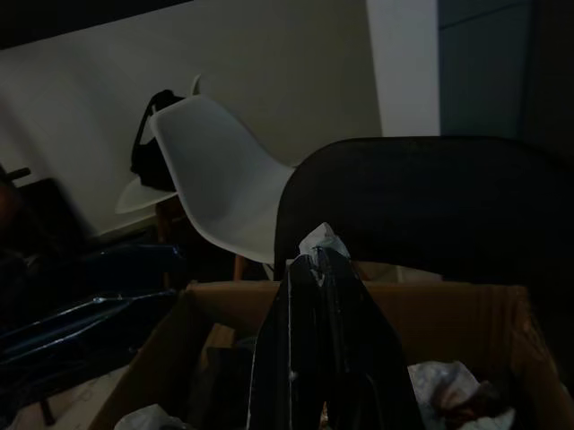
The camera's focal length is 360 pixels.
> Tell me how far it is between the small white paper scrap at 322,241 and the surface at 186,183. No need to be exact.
89cm
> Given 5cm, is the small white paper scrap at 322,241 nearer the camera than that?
no
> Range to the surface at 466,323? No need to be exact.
42cm
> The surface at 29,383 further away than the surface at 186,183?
no
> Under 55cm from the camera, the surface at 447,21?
yes
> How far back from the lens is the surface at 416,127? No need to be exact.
49cm
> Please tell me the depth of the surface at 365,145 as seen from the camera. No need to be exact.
49cm
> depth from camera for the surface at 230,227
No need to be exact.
97cm
